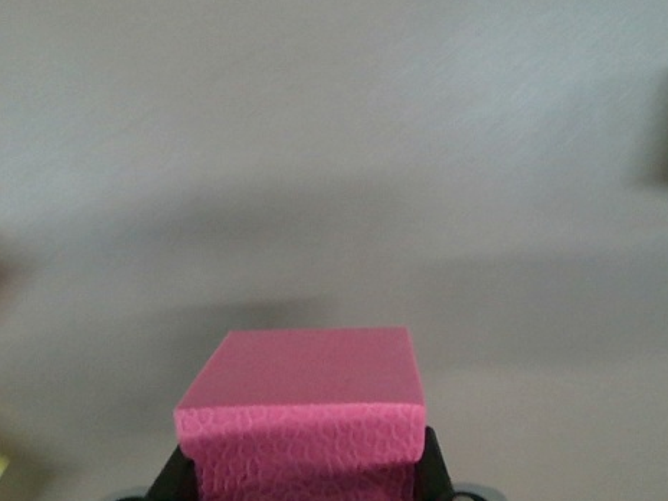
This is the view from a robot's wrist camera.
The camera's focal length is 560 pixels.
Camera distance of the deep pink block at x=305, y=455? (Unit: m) 0.136m
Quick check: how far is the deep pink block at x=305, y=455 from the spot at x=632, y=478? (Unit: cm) 25.6cm
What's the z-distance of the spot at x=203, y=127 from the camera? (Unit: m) 0.292m
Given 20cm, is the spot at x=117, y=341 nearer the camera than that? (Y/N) N
